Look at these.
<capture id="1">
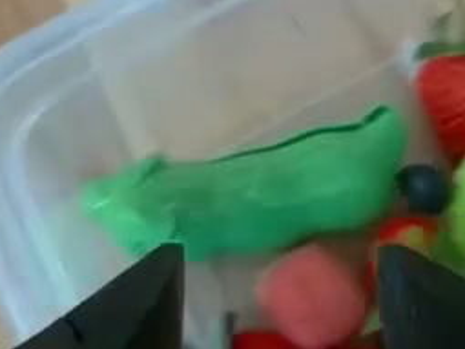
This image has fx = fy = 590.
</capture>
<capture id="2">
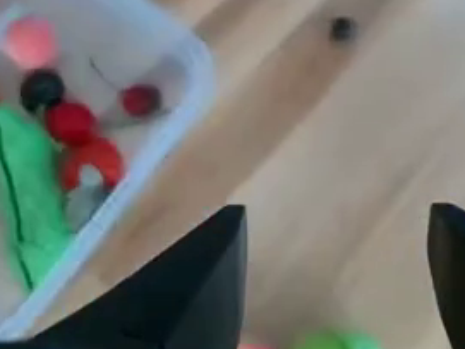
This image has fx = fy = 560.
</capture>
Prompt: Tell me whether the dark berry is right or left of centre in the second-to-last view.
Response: right

